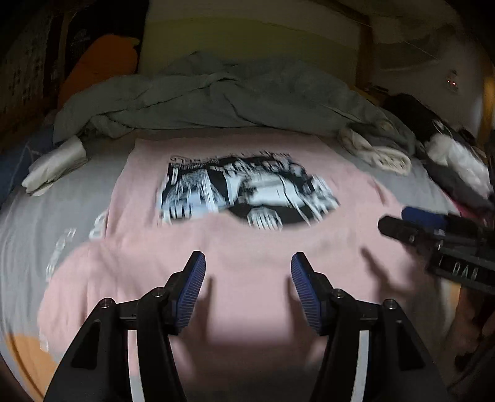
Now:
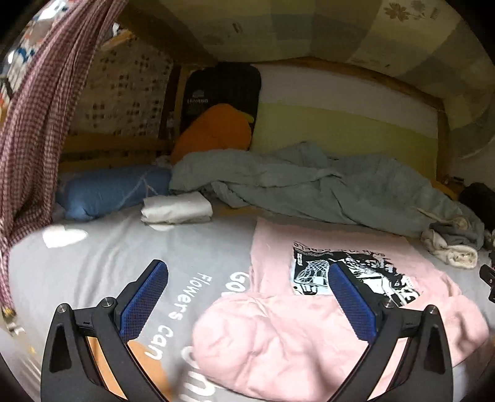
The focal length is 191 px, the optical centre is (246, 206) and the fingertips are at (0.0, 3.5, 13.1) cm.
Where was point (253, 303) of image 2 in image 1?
[95, 252]
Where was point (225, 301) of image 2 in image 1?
[67, 261]
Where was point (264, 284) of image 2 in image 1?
[121, 221]
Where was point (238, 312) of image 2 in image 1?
[77, 271]
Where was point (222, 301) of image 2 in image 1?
[65, 263]
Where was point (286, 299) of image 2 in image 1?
[146, 234]
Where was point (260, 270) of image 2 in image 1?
[119, 204]
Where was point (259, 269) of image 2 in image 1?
[118, 203]
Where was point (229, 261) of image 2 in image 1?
[96, 202]
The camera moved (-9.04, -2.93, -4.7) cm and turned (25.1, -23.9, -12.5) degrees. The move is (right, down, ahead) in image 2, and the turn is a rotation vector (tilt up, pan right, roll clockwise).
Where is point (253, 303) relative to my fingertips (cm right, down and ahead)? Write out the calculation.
In image 1: (95, 252)
Lens distortion: too large to triangulate
Depth by eye ≈ 17.9 cm
Right of the camera ≈ 0.7 cm
Down from the camera ≈ 10.0 cm
Offset = (right, down, depth) - fingertips = (0.7, 10.0, 17.9) - (0.0, 3.5, 13.1) = (0.7, 6.5, 4.8) cm
Between the fingers? no
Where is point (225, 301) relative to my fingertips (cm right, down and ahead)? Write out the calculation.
In image 1: (67, 261)
Lens distortion: too large to triangulate
Depth by eye ≈ 17.6 cm
Right of the camera ≈ -2.2 cm
Down from the camera ≈ 9.7 cm
Offset = (right, down, depth) - fingertips = (-2.2, 9.7, 17.6) - (0.0, 3.5, 13.1) = (-2.2, 6.2, 4.5) cm
Between the fingers? no
